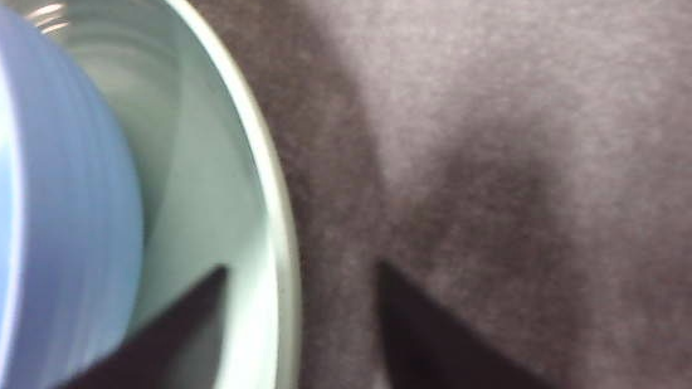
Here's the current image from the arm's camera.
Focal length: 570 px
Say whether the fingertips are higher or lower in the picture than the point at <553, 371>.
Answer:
higher
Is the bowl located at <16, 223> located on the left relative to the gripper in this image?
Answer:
yes
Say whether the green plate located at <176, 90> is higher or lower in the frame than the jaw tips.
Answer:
higher
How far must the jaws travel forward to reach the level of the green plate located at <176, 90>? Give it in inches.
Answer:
2.3 inches
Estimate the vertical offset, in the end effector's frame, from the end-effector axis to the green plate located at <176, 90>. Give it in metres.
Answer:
up 0.026 metres
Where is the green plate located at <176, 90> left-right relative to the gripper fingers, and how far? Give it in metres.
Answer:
left 0.037 metres
